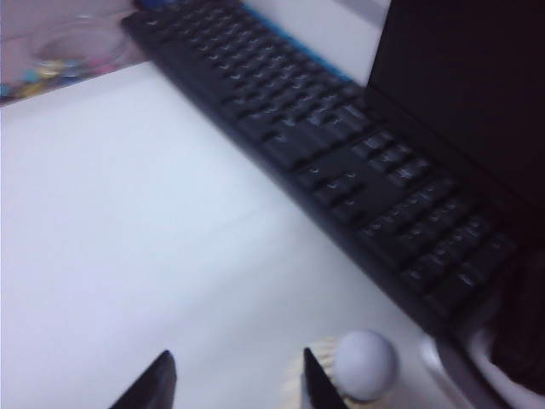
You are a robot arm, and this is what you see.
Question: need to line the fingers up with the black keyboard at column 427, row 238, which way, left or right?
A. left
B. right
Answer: B.

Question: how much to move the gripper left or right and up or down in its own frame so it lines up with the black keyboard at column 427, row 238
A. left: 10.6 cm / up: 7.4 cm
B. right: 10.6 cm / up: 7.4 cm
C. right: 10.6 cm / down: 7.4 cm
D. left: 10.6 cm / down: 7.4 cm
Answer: C.

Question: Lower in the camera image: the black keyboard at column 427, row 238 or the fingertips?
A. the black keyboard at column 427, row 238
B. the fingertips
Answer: B.

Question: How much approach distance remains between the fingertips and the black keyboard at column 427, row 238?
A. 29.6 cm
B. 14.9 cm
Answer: B.

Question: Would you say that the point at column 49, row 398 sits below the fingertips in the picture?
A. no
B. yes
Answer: B.

